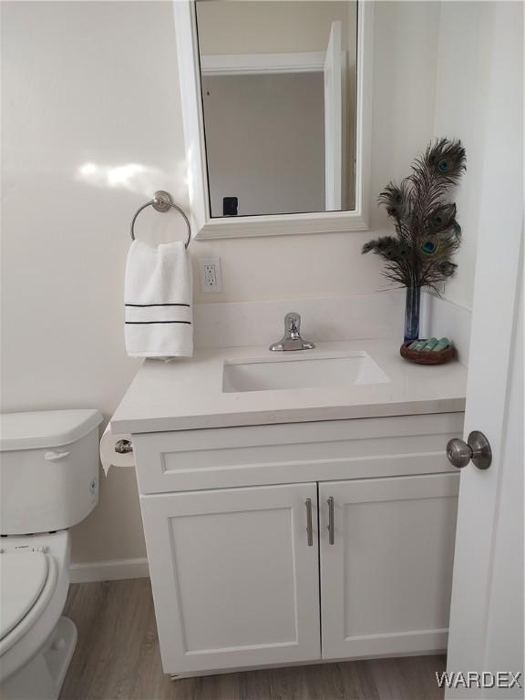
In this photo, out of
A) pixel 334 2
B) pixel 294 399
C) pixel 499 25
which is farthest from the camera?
pixel 334 2

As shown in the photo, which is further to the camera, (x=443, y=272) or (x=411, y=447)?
(x=443, y=272)

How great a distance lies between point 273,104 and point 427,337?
84cm

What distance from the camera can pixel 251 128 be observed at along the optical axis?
1266mm

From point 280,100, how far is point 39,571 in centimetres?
143

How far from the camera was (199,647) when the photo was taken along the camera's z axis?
1.15 m

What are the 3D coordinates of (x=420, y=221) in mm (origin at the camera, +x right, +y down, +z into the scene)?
(443, -359, 1242)

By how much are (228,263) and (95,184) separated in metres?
0.46

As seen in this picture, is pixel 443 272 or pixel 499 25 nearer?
pixel 499 25

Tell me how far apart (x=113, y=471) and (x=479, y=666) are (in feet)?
3.98

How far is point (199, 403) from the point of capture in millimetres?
1027

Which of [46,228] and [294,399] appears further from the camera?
[46,228]

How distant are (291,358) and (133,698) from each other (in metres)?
1.06

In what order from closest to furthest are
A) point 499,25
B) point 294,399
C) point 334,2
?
point 499,25, point 294,399, point 334,2

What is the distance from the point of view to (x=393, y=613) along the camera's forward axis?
45.5 inches

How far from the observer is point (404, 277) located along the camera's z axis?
1301mm

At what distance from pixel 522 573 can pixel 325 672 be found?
0.90 meters

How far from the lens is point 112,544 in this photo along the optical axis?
165 cm

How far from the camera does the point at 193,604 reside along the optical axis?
1.12 meters

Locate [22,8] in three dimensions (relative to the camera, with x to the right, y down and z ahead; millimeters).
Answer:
(-657, -933, 1212)

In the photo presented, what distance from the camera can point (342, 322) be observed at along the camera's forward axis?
4.81ft

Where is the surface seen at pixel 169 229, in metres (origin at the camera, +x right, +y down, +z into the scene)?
(-0.29, -0.38, 1.39)

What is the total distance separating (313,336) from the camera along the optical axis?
1.47m
